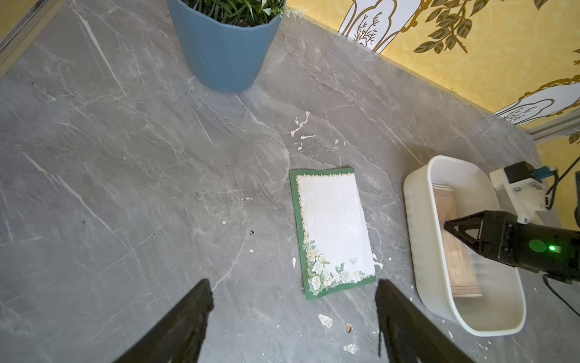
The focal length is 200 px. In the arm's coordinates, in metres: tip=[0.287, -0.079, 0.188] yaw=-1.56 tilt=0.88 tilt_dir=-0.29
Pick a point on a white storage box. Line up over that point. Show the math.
White storage box: at (411, 201)
Spot straight below the gripper: (243, 269)
Error right in the picture ≈ 0.274 m
Error up in the picture ≈ 0.096 m
Picture right, in the arm's axes = (cos(yaw), sin(yaw)) = (cos(-1.56), sin(-1.56)) = (0.011, -1.000)
Picture up, in the arm's axes = (-sin(yaw), cos(yaw)) = (1.000, 0.011)
Move = error right × picture right + error up × picture up = 0.274 × (0.011, -1.000) + 0.096 × (1.000, 0.011) = (0.099, -0.273) m
Target = tip + move = (0.287, -0.079) + (0.099, -0.273) = (0.386, -0.352) m
Distance to move = √(0.099² + (-0.273)²) = 0.290 m
Lined up already (within 0.02 m)? 0.290 ≥ 0.02, so no
